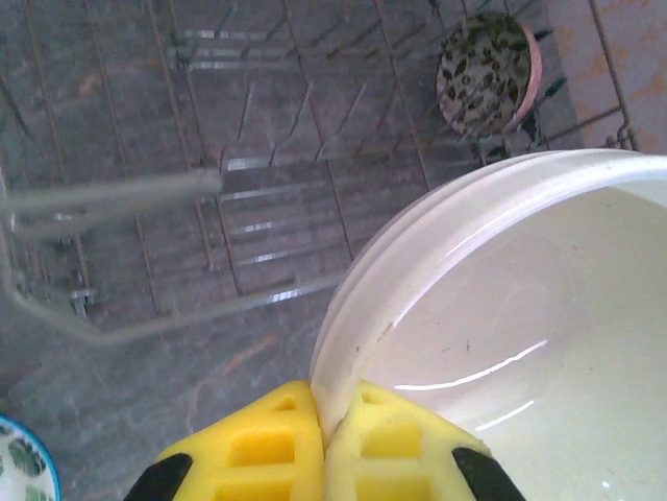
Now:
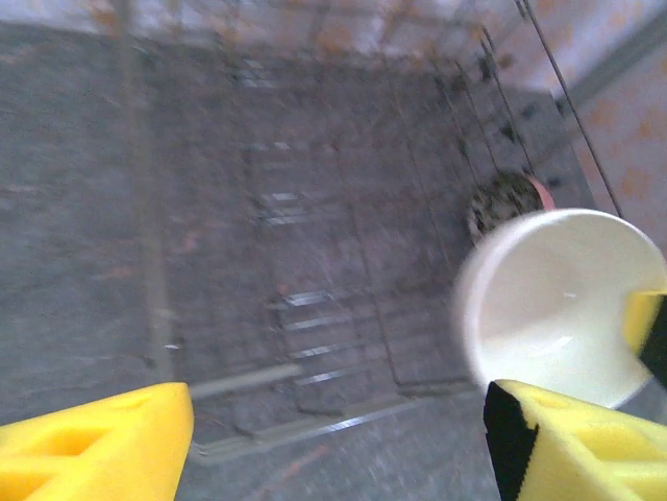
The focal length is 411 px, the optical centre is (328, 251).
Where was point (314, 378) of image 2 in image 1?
[256, 258]
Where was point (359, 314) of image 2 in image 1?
[310, 189]
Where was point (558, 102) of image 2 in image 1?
out of view
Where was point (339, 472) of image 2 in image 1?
[289, 362]
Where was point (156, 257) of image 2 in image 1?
[38, 107]
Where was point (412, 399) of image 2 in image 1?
hidden
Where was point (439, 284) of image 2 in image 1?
[401, 158]
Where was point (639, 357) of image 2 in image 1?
moved
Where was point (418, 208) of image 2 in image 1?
[379, 68]
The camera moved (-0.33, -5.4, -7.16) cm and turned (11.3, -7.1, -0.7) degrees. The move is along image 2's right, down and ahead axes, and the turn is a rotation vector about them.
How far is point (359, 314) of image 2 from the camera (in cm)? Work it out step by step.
Same point in image 1: (310, 189)
Lens distortion: small
Without the rotation = (310, 189) rotated by (-11.3, 7.1, 0.7) degrees = (361, 271)
Shift in y = 271 - 314 = -43 px
Pixels from centre = 271 - 251 = 20 px
Depth = (focal length · move down - pixels from centre · move ahead) / shift = (411 · (-5.4) - 20 · (-7.16)) / (-43) = (-2219.4 - (-143.2)) / (-43) = -2076.2 / (-43) = 48.3 cm
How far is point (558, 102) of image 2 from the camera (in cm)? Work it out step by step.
Same point in image 1: out of view, so can't triangulate
Depth ≈ 78.7 cm
